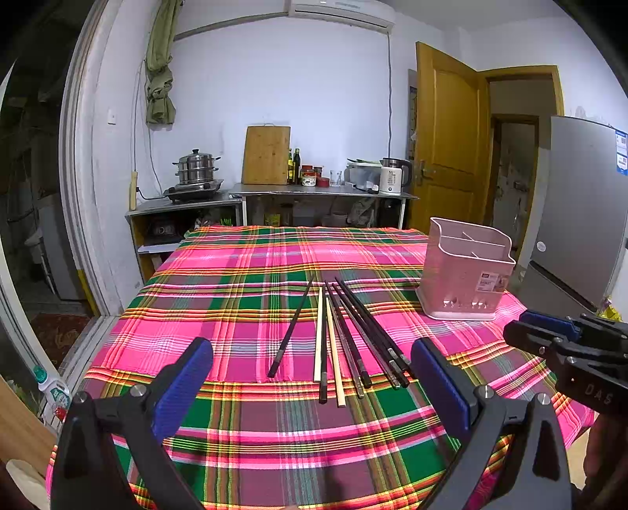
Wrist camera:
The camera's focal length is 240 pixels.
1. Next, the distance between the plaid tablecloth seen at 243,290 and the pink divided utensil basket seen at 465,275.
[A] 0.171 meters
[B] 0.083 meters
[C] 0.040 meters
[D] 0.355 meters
[D]
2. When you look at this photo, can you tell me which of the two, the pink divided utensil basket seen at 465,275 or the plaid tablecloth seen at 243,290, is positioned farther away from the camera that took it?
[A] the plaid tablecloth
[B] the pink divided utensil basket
[A]
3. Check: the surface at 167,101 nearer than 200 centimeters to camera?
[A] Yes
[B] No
[A]
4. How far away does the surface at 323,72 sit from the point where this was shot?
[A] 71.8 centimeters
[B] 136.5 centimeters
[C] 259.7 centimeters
[B]
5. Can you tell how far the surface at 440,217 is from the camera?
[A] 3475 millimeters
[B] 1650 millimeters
[B]
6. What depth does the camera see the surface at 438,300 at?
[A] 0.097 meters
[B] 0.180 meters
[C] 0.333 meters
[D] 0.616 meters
[C]
